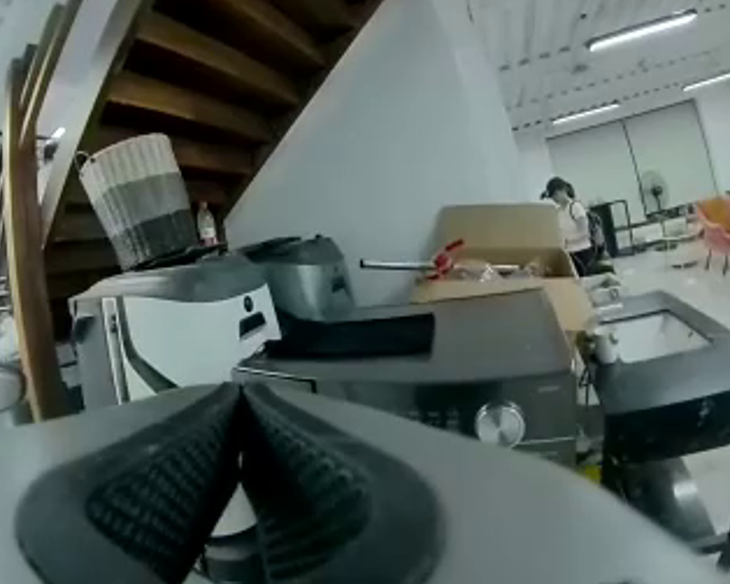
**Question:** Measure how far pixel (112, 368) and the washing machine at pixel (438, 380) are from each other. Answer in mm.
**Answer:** 987 mm.

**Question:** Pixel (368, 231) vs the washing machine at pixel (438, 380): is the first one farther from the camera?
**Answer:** Yes.

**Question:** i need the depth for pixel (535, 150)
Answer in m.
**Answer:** 5.597 m.

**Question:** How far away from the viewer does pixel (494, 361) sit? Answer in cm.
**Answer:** 56.6 cm.

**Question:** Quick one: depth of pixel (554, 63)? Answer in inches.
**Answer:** 134.2 in.

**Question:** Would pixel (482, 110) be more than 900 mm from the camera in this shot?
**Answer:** Yes.

